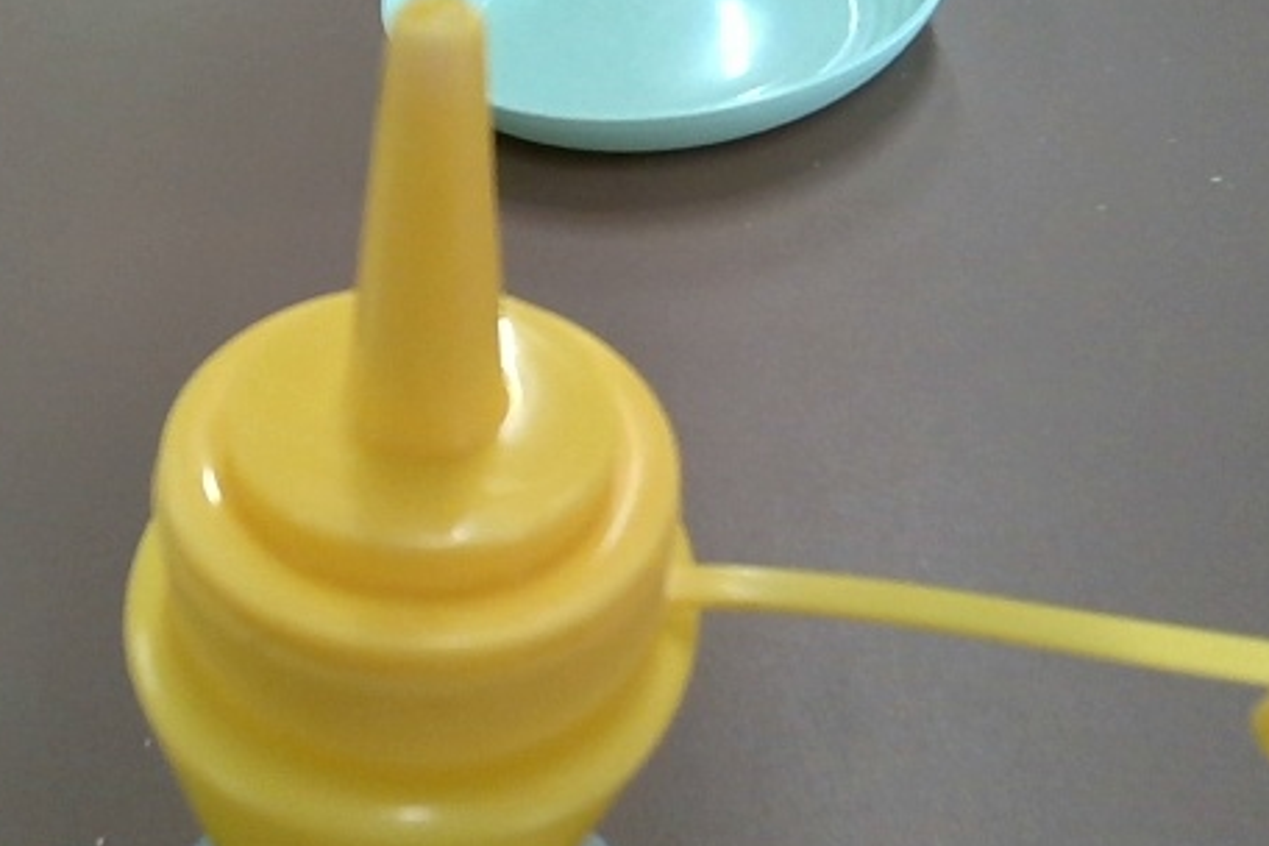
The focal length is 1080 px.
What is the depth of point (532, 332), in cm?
7.8
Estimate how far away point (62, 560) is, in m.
0.275
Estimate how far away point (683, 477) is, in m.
0.263
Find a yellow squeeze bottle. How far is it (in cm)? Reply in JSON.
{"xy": [410, 641], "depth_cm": 6.7}
